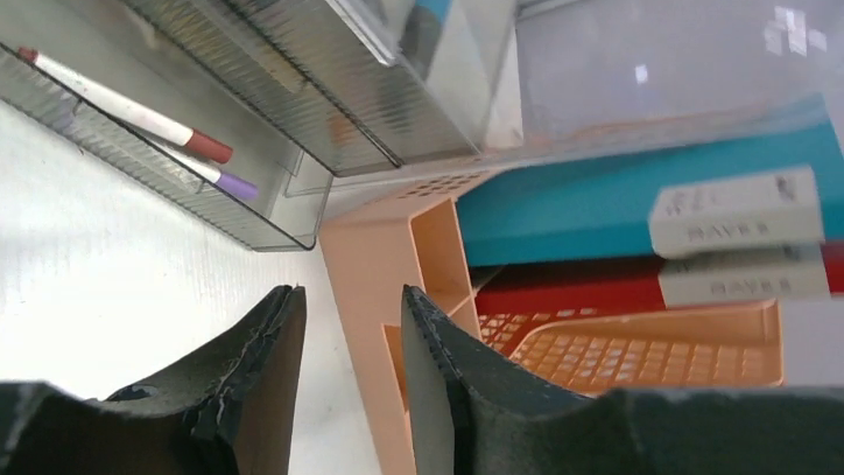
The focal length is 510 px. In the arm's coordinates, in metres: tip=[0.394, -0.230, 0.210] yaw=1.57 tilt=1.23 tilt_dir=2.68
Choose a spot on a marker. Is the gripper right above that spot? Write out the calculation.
Marker: pixel (213, 148)
Going straight down, the gripper lands at: (78, 297)
Offset right in the picture ≈ 0.068 m
Offset up in the picture ≈ 0.093 m
Picture right, in the arm's axes = (cos(yaw), sin(yaw)) = (cos(1.57), sin(1.57)) = (0.001, 1.000)
Picture up, in the arm's axes = (-sin(yaw), cos(yaw)) = (-1.000, 0.001)
Move = offset right · picture right + offset up · picture up = 0.068 · (0.001, 1.000) + 0.093 · (-1.000, 0.001) = (-0.093, 0.068) m
New position = tip + move = (0.394, -0.230) + (-0.093, 0.068) = (0.301, -0.162) m
Distance to move = √((-0.093)² + 0.068²) = 0.115 m
Lined up (within 0.02 m)? 0.115 ≥ 0.02, so no
